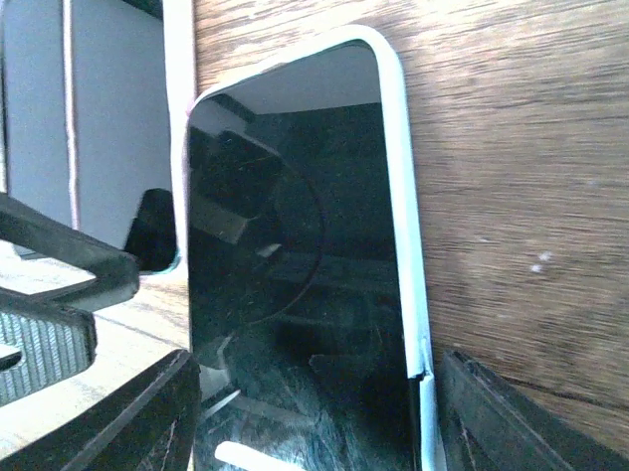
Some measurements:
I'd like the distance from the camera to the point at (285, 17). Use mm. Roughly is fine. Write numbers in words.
One hundred twenty-five millimetres.

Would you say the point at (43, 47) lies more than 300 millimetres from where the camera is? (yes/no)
No.

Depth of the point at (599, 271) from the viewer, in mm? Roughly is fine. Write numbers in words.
Eighty-two millimetres.

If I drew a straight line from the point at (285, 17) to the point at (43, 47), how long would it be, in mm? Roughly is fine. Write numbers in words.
One hundred forty-eight millimetres.

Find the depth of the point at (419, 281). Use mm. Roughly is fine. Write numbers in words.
Ninety-one millimetres.

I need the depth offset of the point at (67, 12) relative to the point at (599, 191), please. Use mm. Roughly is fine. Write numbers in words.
Ninety-nine millimetres.

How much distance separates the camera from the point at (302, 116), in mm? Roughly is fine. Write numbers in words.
One hundred seven millimetres.

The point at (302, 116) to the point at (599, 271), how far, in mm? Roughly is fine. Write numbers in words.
Seventy-nine millimetres.

